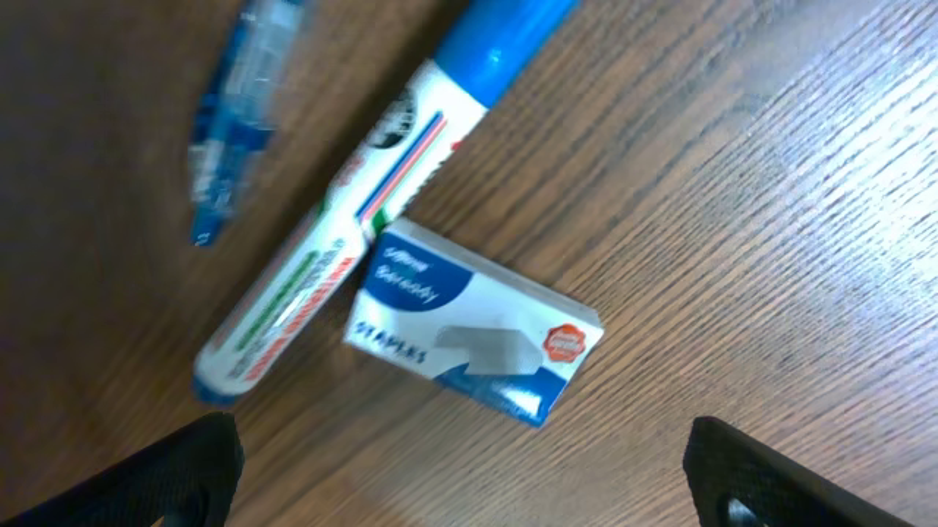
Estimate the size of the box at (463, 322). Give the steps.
Actual size ≈ 5.1 cm
Opposite edges: (366, 276), (572, 375)
Apparent size = √((572 - 366)² + (375 - 276)²) = 229 px
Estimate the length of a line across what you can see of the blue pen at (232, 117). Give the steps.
Actual size ≈ 1.7 cm
Opposite edges: (200, 109), (271, 128)
Apparent size = √((271 - 200)² + (128 - 109)²) = 73 px
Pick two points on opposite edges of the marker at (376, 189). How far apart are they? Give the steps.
Actual size ≈ 1.5 cm
Opposite edges: (346, 165), (402, 210)
Apparent size = √((402 - 346)² + (210 - 165)²) = 72 px
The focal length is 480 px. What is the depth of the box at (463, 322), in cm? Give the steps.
Distance from the camera = focal length × actual size / apparent size = 480 × 5.1 / 229 = 10.7 cm
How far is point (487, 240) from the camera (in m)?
0.113
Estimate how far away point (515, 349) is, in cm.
10.5
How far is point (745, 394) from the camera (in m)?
0.120
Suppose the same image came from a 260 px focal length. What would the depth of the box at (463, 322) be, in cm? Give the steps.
Distance from the camera = focal length × actual size / apparent size = 260 × 5.1 / 229 = 5.8 cm
